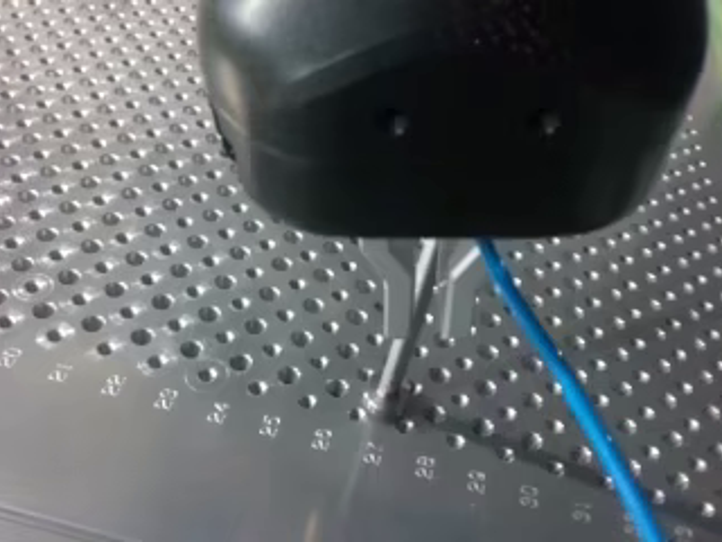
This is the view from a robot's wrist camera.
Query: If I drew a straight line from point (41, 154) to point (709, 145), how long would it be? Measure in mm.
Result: 417
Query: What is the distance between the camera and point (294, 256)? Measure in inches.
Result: 12.7
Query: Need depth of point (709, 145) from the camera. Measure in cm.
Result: 47.0
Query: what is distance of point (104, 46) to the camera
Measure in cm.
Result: 42.5
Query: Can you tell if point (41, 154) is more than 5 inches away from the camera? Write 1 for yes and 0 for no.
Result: 1
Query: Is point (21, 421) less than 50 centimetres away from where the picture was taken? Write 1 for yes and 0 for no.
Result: 1
